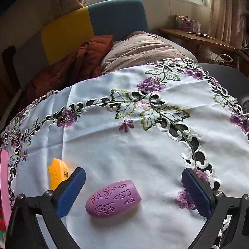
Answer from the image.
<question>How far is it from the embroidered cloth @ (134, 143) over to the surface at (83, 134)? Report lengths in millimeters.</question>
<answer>100</answer>
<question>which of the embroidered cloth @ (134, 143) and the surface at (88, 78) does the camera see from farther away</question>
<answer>surface at (88, 78)</answer>
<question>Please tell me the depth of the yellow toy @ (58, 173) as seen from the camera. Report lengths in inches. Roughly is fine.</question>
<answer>6</answer>
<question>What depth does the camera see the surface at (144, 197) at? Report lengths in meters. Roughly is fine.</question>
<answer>0.13</answer>
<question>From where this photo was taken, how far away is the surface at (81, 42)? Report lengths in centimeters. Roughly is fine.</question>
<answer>62</answer>
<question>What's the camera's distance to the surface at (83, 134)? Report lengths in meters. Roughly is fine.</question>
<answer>0.22</answer>
